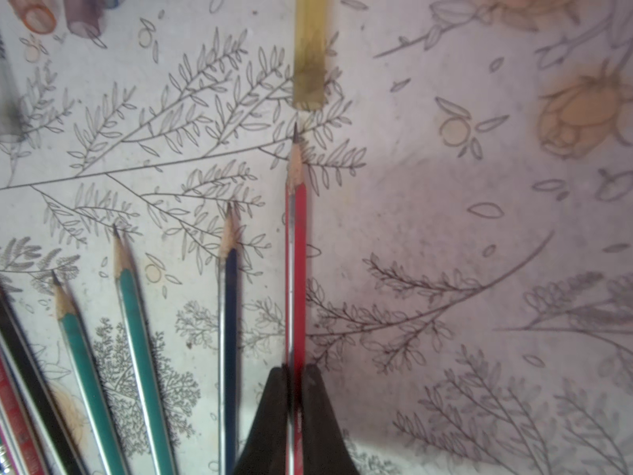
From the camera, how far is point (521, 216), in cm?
8.3 cm.

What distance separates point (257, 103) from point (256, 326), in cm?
7.5 cm.

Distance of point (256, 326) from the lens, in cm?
10.0 cm.

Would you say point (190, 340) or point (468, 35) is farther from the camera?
Point (190, 340).

